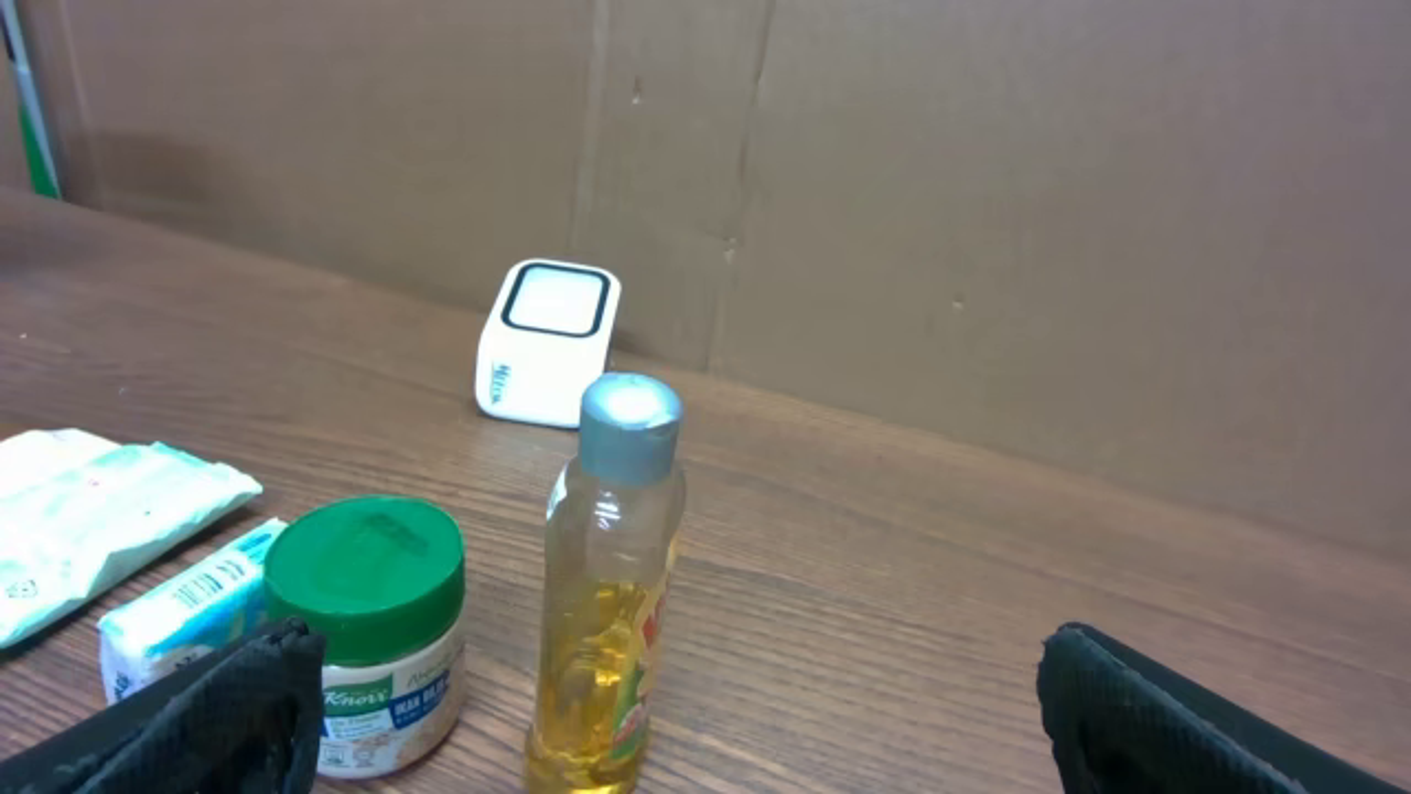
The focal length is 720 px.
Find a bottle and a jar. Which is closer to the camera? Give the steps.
Bottle: at (620, 492), depth: about 21.7 cm
Jar: at (364, 563), depth: about 24.7 cm
Comparison: 21.7 < 24.7
Closer: bottle
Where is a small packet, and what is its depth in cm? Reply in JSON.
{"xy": [203, 607], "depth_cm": 25.9}
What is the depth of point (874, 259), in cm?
58.3
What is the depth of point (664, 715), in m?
0.309
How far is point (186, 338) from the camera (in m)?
0.555
